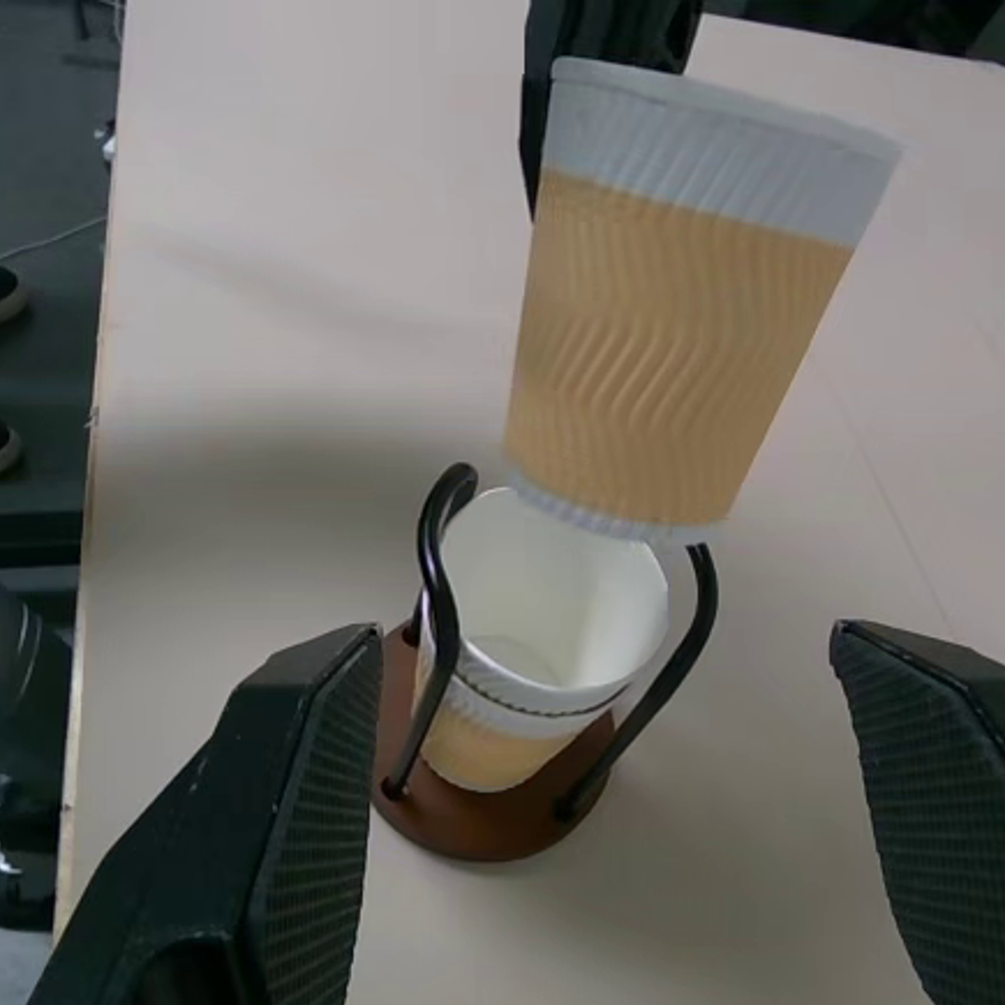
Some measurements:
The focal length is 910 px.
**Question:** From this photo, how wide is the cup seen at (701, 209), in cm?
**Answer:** 6.0 centimetres.

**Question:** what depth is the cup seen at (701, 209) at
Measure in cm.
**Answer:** 16.4 centimetres.

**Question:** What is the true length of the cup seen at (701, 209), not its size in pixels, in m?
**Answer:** 0.092 metres.

